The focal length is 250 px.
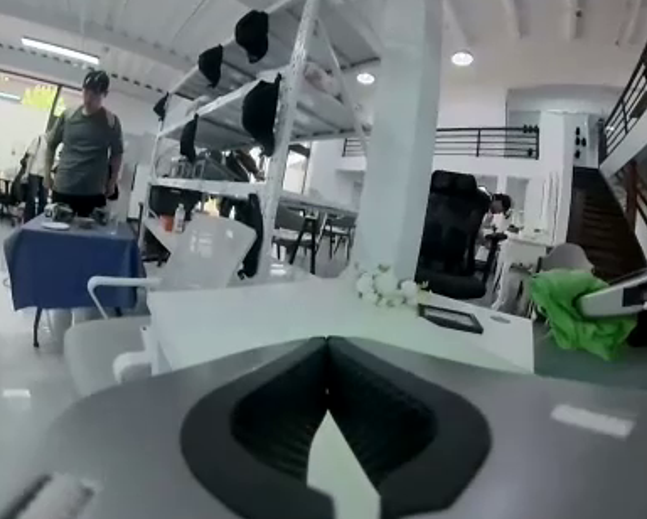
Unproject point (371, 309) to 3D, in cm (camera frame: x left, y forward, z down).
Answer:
(-11.8, 62.7, 12.5)

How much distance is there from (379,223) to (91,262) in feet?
4.76

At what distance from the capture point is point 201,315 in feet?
1.42

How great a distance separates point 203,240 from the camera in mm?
901

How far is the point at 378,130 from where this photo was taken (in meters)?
0.99

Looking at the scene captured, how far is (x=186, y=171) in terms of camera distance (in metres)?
1.67

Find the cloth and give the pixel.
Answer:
(587, 336)

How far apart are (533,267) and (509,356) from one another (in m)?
2.55

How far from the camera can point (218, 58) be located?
1.06m

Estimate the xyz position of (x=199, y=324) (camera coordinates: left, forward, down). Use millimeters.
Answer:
(207, 407, 114)

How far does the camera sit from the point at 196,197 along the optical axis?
7.943 feet

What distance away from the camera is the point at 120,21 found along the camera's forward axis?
1.74m

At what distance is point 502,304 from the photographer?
8.312 ft

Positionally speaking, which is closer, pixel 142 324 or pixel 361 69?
pixel 142 324

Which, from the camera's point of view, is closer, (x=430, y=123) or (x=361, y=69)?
(x=430, y=123)

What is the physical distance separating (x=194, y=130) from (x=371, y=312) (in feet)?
4.31

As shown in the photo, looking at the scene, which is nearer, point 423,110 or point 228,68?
point 423,110

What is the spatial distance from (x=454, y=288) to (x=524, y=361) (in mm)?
919
